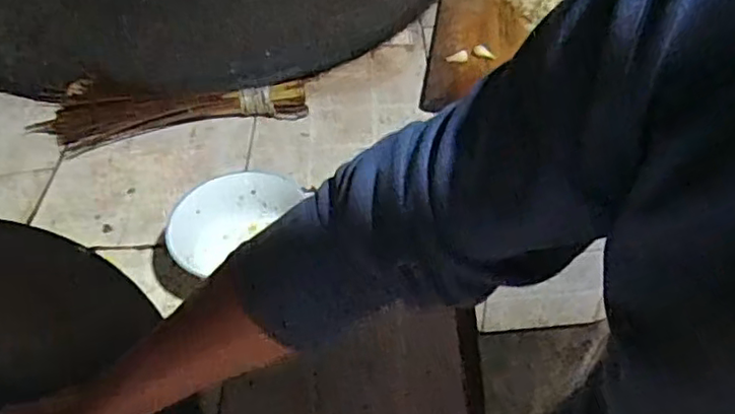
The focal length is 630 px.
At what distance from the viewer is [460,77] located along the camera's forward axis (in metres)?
0.908

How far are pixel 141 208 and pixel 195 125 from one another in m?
0.158

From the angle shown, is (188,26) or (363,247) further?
(188,26)

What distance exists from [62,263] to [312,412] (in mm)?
366

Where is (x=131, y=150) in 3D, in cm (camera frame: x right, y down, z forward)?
(-31.3, -7.5, 83.9)

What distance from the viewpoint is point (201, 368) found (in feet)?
1.375

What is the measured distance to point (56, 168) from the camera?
0.819 metres

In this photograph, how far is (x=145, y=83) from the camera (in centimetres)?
96.7

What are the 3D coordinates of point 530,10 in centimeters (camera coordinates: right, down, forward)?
(25.8, -31.1, 100.2)

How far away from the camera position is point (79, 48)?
3.010 feet

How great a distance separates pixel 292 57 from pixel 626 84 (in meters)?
0.842

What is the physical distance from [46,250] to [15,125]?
0.253 meters

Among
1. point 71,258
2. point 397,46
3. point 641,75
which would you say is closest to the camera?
point 641,75

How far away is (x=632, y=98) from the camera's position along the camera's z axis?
0.224 meters

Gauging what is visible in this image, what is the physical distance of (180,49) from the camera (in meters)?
0.932

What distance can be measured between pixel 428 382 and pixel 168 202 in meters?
0.393

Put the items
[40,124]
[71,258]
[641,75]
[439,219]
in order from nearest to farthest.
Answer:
1. [641,75]
2. [439,219]
3. [71,258]
4. [40,124]

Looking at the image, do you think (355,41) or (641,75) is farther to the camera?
(355,41)

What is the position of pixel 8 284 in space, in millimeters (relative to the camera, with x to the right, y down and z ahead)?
(-419, 91, 740)

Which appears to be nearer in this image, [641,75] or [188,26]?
[641,75]

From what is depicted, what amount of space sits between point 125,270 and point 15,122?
35.0 centimetres

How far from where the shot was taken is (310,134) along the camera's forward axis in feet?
2.799

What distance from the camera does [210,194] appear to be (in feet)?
2.241
